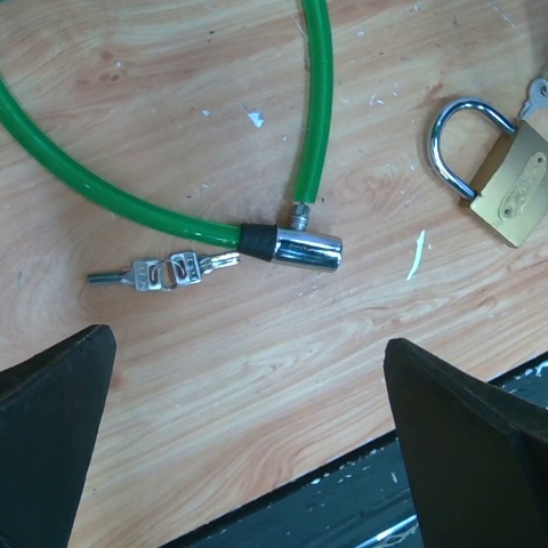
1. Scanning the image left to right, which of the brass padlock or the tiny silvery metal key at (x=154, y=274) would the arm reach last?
the brass padlock
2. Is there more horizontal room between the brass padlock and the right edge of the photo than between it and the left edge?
no
